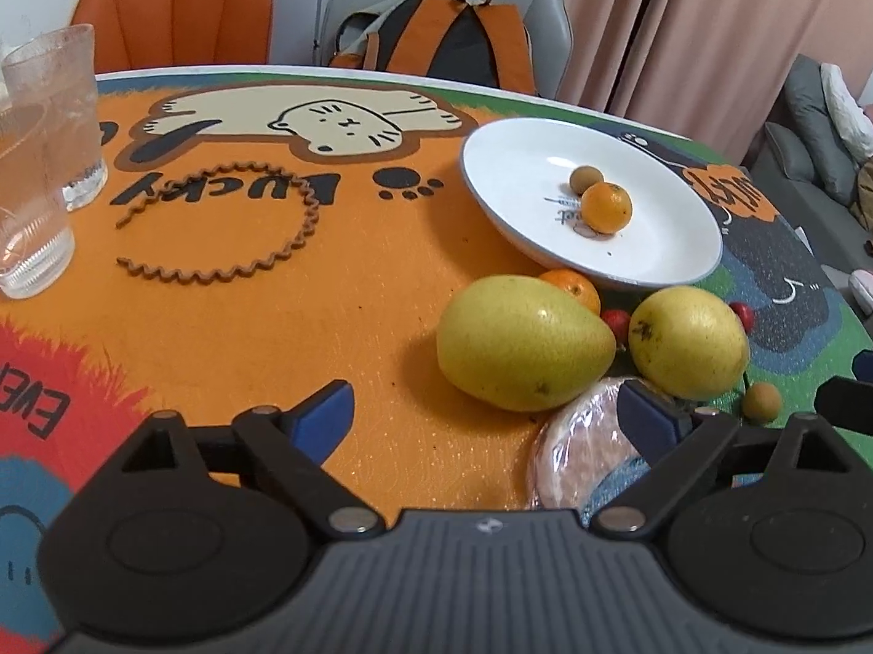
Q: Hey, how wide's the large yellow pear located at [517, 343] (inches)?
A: 2.9 in
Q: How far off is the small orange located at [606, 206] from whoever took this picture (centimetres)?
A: 32.1 cm
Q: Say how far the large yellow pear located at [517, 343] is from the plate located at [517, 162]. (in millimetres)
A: 216 mm
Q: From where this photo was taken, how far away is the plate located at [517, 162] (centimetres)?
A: 36.5 cm
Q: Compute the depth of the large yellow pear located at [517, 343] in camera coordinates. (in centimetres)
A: 18.6 cm
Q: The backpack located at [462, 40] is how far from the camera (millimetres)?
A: 717 mm
